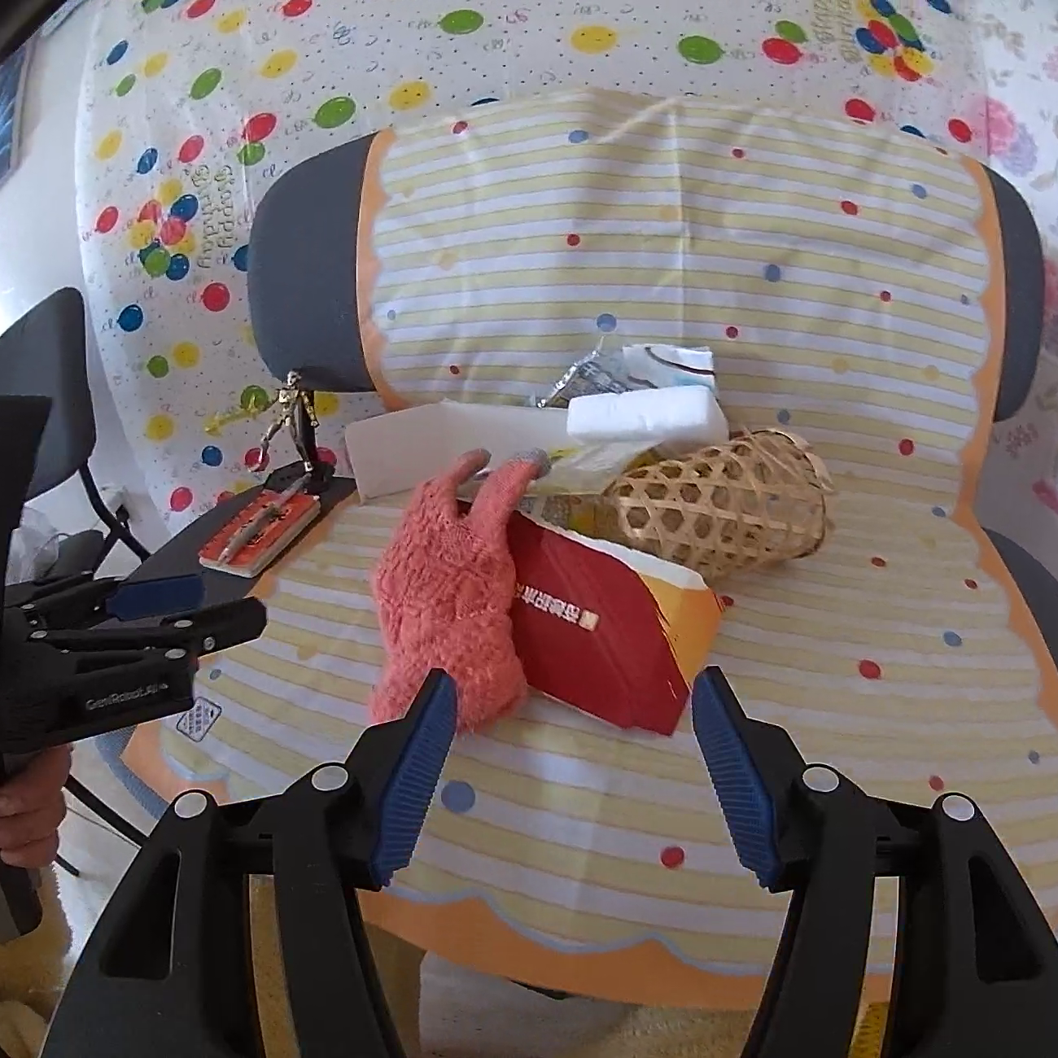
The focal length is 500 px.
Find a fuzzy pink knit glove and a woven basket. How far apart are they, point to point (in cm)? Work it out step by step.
Fuzzy pink knit glove: at (448, 602), depth ≈ 23.9 cm
Woven basket: at (721, 513), depth ≈ 25.5 cm
Difference in the image plane ≈ 14.6 cm
Depth difference = 25.5 − 23.9 = 1.6 cm
Total distance = √(difference in the image plane² + depth difference²) = √(14.6² + 1.6²) = 14.7 cm
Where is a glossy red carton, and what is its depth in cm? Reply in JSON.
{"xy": [599, 643], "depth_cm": 22.6}
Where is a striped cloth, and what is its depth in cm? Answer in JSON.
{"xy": [659, 793], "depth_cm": 19.7}
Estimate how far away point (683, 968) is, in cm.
15.0
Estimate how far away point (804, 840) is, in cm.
6.1
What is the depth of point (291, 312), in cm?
40.9
